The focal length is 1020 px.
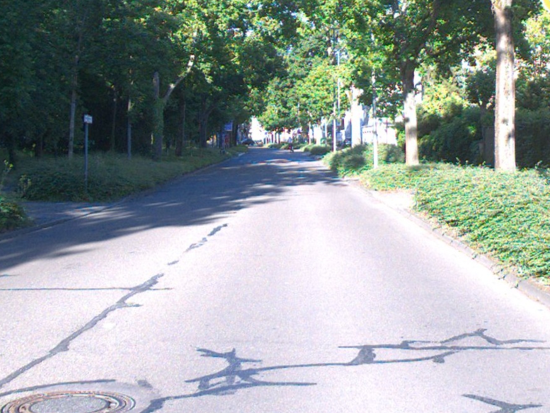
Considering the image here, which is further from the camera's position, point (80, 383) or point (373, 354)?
point (373, 354)

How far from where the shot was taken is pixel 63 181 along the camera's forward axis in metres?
27.8

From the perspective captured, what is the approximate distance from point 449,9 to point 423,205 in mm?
11218

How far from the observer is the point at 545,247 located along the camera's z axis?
35.9 ft

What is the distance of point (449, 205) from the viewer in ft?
55.0

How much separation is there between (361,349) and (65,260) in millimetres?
7127

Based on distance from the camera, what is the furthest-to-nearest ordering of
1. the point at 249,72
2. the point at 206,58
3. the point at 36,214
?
the point at 249,72 → the point at 206,58 → the point at 36,214

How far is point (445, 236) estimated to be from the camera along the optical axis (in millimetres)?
16157

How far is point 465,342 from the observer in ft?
25.8

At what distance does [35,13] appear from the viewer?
29004mm

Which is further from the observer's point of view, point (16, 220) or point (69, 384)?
point (16, 220)

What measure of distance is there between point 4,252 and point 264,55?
6307cm

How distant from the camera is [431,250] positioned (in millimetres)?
13997

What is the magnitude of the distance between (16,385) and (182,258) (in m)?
6.71

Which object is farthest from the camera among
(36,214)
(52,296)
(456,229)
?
(36,214)

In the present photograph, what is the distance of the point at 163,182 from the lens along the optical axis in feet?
126

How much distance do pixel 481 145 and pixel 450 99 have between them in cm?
1553

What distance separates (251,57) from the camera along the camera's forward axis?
65.0 m

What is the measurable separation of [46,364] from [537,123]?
26815mm

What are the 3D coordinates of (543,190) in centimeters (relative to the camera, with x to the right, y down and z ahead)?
(351, -20, 1316)

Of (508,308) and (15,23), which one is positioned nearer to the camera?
(508,308)

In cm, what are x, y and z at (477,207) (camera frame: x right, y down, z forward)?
(290, 2, 1447)

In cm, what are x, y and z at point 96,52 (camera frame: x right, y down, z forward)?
(-561, -464, 3220)
